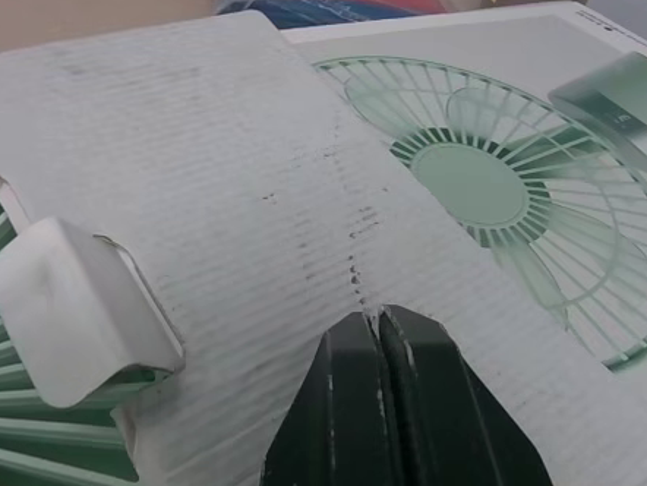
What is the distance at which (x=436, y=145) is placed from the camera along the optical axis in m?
0.155

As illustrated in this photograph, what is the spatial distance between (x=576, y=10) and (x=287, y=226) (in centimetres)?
18.6

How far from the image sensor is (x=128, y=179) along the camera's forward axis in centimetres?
12.0

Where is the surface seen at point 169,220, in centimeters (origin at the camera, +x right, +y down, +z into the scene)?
(-3.1, -0.4, 11.6)

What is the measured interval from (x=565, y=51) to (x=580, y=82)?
0.068ft

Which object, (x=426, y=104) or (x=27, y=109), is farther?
(x=426, y=104)

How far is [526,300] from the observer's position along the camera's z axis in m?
0.122

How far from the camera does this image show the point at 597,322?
0.122 meters

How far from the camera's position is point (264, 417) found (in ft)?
0.303

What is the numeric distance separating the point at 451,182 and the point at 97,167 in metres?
0.082

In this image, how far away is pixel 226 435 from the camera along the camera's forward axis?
0.089 m

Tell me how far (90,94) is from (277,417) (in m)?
0.086

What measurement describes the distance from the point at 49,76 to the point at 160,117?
2.6 cm

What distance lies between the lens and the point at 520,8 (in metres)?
0.231

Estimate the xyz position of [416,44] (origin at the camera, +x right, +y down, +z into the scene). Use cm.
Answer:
(3.0, -6.3, 19.1)

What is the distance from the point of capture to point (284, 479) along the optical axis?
65 mm

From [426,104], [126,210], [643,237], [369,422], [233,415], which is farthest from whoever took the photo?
[426,104]

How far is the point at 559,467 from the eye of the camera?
0.312 ft

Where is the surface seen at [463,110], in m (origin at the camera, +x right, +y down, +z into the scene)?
(0.040, -0.037, 0.169)

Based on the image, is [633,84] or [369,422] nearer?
[369,422]

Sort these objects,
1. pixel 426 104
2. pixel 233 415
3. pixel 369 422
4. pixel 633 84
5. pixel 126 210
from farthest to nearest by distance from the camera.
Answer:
pixel 633 84 > pixel 426 104 > pixel 126 210 > pixel 233 415 > pixel 369 422

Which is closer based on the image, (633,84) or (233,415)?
(233,415)
